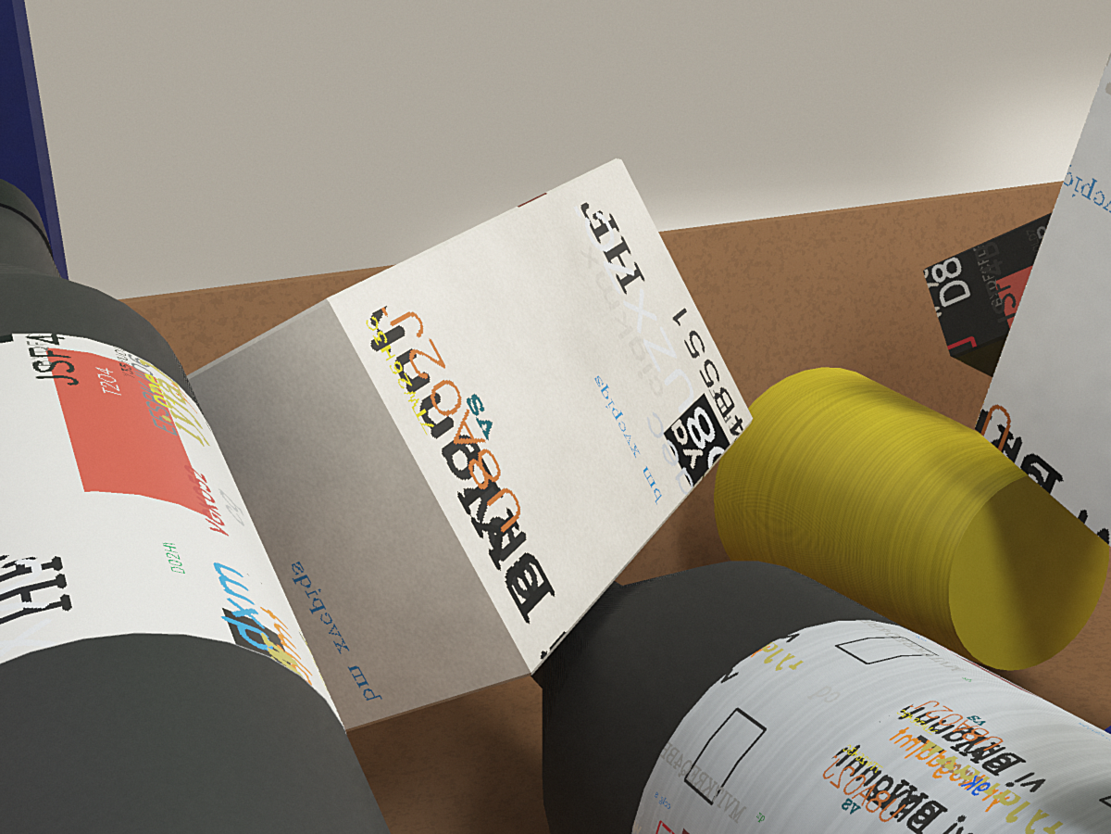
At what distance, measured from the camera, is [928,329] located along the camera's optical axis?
19.43 inches

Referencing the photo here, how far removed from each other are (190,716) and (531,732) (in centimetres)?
23.9

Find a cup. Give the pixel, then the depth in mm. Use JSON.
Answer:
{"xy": [907, 519], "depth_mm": 355}

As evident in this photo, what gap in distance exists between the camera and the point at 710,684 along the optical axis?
22.7cm

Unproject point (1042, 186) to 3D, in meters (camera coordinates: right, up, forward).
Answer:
(0.178, 0.084, 0.502)

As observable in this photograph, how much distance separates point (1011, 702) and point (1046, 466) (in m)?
0.121

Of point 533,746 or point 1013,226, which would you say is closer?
point 533,746

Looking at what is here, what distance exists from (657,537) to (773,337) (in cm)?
7.9

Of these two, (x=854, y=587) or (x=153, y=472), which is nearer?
(x=153, y=472)

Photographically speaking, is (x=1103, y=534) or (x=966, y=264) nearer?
(x=1103, y=534)

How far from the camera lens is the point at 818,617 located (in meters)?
0.236

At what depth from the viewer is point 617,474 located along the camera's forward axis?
287 millimetres

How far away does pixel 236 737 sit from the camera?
0.445 ft

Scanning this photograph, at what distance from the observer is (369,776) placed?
13.78 inches

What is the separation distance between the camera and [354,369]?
0.234 metres

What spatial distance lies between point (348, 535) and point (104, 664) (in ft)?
0.356

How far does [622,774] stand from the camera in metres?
0.232

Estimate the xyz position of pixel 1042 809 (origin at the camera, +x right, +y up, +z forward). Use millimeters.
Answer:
(62, -50, 174)
